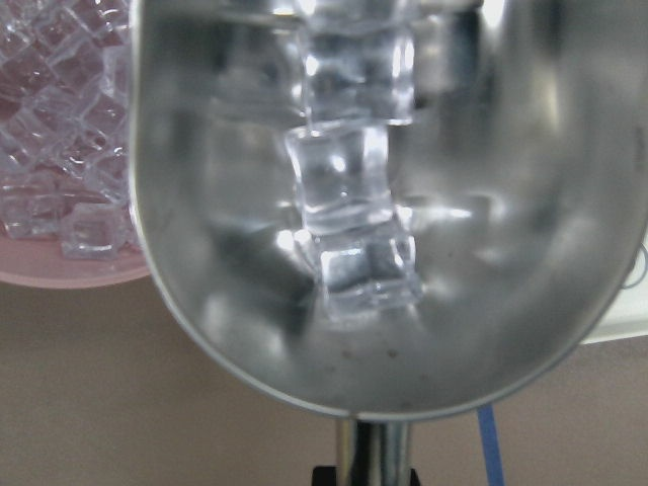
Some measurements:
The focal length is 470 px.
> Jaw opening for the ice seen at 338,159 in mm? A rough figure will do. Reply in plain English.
Close to 24 millimetres.
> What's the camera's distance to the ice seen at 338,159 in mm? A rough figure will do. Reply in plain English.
It's roughly 123 millimetres from the lens.
